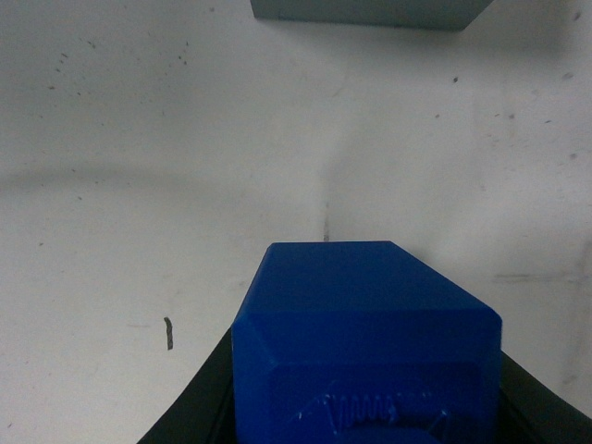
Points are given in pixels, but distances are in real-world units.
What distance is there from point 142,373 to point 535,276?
186 millimetres

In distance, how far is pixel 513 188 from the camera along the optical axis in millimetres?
164

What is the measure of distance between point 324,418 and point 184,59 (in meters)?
0.153

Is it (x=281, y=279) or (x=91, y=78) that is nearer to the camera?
(x=281, y=279)

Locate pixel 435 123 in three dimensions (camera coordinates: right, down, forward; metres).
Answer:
(0.061, -0.045, 0.161)

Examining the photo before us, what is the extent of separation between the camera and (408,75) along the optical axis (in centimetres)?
16.0

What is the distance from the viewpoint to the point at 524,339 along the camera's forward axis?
0.555 ft

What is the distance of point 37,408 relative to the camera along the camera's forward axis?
171 millimetres

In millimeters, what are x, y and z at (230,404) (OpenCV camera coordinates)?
(-12, 33, 68)

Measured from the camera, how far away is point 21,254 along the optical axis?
16.4 centimetres

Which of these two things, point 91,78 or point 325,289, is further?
point 91,78

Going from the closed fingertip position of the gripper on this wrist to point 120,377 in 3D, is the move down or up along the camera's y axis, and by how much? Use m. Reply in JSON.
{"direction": "down", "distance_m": 0.048}

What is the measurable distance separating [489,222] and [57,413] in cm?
21.8

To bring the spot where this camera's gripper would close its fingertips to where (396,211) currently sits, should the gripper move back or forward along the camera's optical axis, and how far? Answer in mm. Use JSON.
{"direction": "forward", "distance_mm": 64}

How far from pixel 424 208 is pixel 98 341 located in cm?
16.0

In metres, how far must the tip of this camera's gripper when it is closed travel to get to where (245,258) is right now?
0.072

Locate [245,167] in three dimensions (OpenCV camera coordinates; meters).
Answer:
(-0.022, -0.026, 0.162)

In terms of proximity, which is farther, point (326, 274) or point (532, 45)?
point (532, 45)

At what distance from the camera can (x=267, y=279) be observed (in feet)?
0.265

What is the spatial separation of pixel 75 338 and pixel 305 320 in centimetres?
15.3

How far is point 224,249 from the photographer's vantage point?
0.165 meters

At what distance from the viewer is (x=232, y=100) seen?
6.29 inches

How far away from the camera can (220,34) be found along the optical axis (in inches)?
6.20

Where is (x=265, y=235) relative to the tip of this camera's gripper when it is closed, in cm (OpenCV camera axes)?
(-2.1, -1.9, 6.4)

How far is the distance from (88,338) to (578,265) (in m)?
0.227
